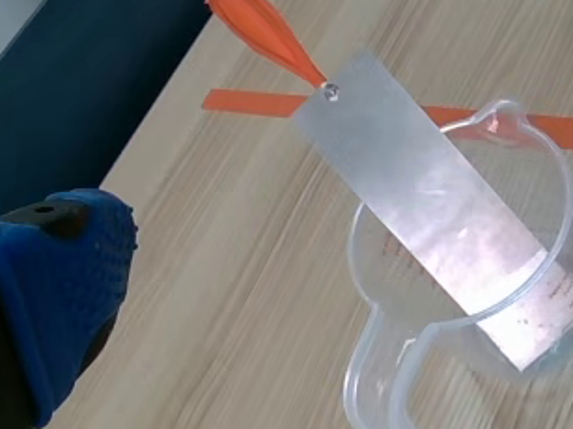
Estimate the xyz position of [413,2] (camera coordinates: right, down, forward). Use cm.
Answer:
(9.0, -14.9, 51.2)

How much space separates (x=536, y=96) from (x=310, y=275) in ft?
0.54

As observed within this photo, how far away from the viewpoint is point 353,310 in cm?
39.6

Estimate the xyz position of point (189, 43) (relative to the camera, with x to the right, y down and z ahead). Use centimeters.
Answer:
(-9.0, -16.2, 71.2)

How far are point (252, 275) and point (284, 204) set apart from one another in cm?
5.2

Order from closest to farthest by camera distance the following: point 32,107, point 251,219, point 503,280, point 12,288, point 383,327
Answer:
point 12,288 → point 503,280 → point 383,327 → point 251,219 → point 32,107

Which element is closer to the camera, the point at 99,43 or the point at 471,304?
the point at 471,304

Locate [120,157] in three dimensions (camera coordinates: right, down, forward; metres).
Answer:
(-0.136, -0.047, 0.628)

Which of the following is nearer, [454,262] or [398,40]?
[454,262]

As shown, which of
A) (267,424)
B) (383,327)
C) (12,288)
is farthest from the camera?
(267,424)

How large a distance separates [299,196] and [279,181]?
0.085 feet

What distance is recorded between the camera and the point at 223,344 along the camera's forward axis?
0.44 meters

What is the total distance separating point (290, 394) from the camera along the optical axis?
0.39m

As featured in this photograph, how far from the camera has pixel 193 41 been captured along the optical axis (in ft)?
2.34

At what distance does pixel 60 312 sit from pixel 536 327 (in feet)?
0.67

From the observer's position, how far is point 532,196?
0.35 m

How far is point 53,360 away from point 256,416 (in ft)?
1.02

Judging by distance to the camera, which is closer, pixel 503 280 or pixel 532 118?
pixel 503 280

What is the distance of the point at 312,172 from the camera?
476 mm

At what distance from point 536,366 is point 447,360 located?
4.5 centimetres

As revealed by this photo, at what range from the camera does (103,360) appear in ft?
1.64

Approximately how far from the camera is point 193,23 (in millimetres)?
713

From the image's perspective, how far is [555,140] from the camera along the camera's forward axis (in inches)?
14.77
